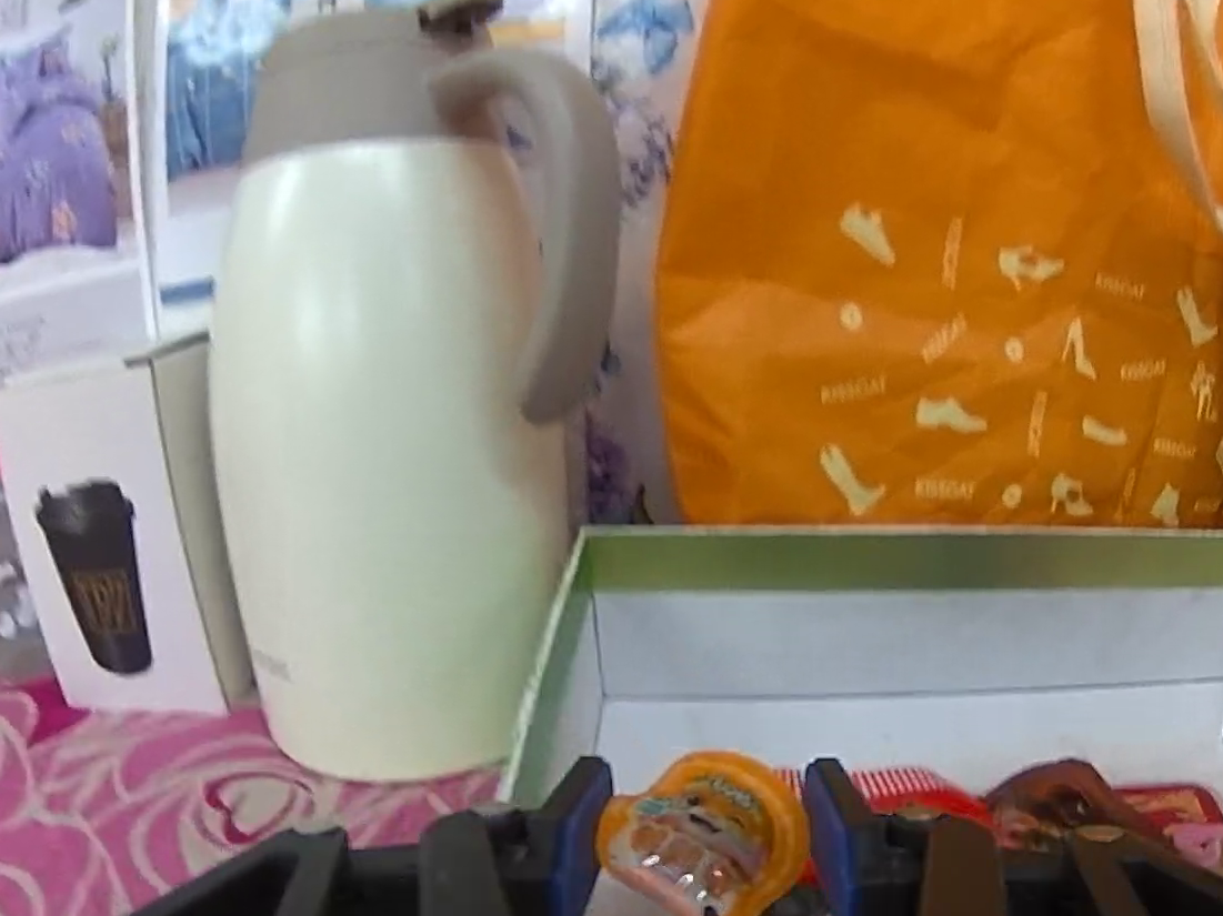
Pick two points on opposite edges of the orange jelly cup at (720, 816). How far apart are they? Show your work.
True size ≈ 3.0 cm
Edge pixels: (662, 907), (756, 760)
Size in pixels = sqrt((756 - 662)^2 + (907 - 760)^2) = 174 px
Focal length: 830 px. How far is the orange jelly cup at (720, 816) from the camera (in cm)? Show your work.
Distance = focal length * true size / size in pixels = 830 * 3.0 / 174 = 14.3 cm
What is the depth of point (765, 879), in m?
0.135
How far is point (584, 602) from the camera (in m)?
0.260
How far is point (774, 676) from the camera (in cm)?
29.2
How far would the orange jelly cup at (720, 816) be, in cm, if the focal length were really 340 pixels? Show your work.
Distance = focal length * true size / size in pixels = 340 * 3.0 / 174 = 5.9 cm
